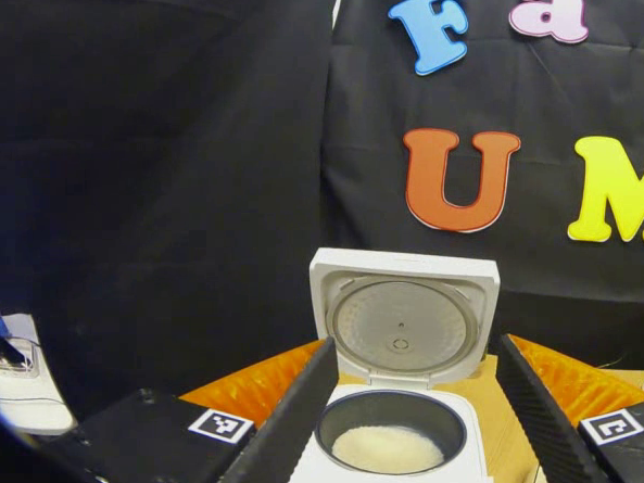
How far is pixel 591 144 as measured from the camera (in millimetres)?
591

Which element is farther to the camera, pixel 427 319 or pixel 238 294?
pixel 238 294

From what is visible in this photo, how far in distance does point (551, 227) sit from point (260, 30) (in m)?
0.956

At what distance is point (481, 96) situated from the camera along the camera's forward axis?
2.381ft

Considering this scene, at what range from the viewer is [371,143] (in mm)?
912

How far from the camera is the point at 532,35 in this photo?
601 mm

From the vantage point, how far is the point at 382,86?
0.874m

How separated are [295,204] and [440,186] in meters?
0.402

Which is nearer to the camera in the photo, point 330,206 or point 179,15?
point 179,15

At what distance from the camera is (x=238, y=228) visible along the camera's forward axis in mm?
889

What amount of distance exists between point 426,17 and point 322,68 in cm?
35.4

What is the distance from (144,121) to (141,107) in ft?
0.113

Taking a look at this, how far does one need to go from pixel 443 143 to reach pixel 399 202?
0.215 m

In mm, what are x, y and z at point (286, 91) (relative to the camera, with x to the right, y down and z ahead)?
(-121, -453, 873)

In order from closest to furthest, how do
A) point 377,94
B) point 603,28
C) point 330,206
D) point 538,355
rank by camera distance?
point 538,355
point 603,28
point 377,94
point 330,206

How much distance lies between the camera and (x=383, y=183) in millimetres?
918

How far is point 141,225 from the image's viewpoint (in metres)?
0.740

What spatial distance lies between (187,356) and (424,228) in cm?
76.4

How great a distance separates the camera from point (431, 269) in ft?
1.167

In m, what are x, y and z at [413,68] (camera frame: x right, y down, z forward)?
(0.227, -0.537, 0.816)

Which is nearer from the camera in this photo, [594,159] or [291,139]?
[594,159]

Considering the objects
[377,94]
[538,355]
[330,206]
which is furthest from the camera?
[330,206]

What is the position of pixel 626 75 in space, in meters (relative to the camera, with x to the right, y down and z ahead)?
(0.692, -0.436, 0.485)
